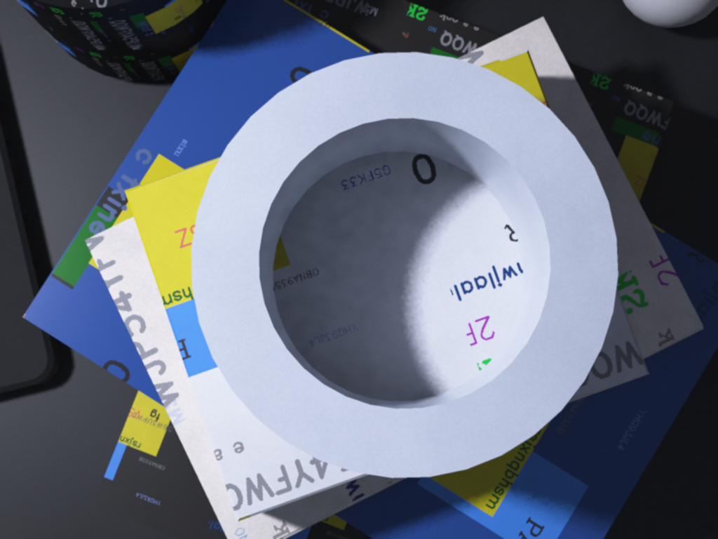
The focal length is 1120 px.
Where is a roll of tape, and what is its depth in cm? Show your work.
Pixel: (462, 135)
Endpoints: (191, 265), (617, 265)
Span in the image = 617 - 191 = 426 px
Real span ≈ 11.1 cm
Distance = focal length × real span / span in the image = 1120 × 11.1 / 426 = 29.2 cm
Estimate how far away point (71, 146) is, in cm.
43.8
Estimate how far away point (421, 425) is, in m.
0.289
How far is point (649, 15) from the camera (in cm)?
41.7
